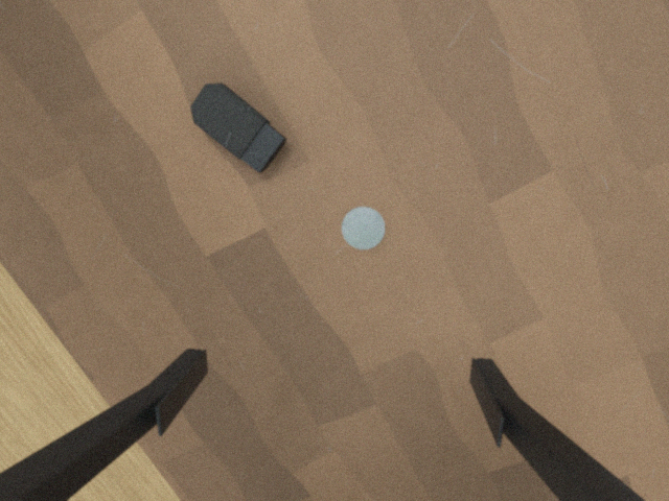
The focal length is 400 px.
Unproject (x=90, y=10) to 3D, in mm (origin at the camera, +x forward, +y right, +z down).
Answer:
(224, -128, -127)

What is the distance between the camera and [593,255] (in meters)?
0.217

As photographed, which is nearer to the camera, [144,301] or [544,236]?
[544,236]

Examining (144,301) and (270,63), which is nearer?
(270,63)

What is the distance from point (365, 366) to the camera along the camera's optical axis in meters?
0.251

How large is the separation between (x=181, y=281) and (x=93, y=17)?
150mm

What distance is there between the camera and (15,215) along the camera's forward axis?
25.7 centimetres

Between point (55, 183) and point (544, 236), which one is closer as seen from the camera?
point (544, 236)

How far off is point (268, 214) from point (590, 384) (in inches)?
8.71

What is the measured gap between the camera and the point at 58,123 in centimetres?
24.1

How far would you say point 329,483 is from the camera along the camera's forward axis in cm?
27.4

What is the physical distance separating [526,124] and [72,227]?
268 millimetres

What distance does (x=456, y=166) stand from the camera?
216 mm

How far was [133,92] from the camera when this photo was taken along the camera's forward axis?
9.09 inches

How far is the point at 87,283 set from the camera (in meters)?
0.262

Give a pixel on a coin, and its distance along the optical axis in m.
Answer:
(363, 228), 0.229 m

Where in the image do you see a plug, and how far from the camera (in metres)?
[236, 125], 0.214 metres

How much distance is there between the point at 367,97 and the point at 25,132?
19.5 cm

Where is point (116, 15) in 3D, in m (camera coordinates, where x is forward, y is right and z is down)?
(0.223, -0.114, -0.125)
